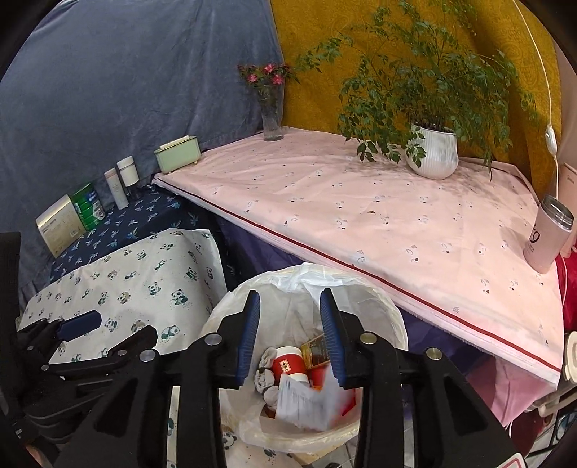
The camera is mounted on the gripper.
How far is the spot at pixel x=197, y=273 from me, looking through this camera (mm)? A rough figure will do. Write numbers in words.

four hundred twenty-nine millimetres

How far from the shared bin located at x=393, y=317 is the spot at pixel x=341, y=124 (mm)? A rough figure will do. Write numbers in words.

five hundred fifty millimetres

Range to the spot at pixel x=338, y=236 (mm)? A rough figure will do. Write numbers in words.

three hundred thirty millimetres

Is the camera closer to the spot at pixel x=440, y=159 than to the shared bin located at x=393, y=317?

no

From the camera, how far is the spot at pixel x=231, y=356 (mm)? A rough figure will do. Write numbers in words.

seventy-two millimetres

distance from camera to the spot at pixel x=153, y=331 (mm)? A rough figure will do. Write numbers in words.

one hundred forty-one millimetres

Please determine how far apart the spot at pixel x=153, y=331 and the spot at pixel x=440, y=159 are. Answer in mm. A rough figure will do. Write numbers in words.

six hundred twenty-nine millimetres

